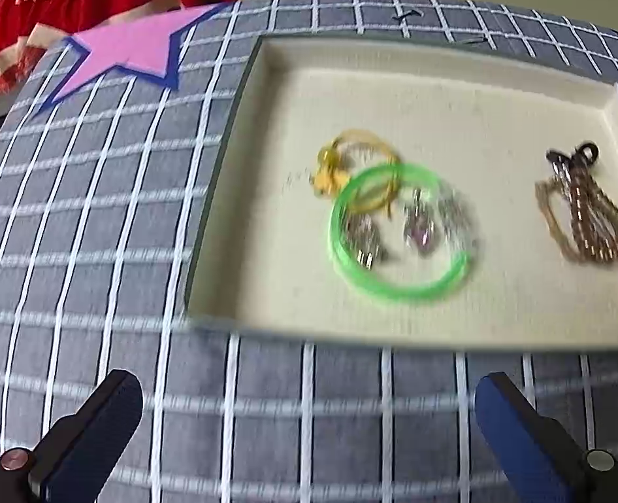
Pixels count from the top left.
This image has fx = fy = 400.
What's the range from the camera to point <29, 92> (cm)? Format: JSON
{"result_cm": 31.9}

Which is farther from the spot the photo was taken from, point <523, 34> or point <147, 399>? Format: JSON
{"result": "point <523, 34>"}

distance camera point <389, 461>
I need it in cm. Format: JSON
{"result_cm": 17.4}

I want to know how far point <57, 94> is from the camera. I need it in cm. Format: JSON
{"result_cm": 31.2}

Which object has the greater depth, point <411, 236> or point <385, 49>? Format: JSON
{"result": "point <385, 49>"}

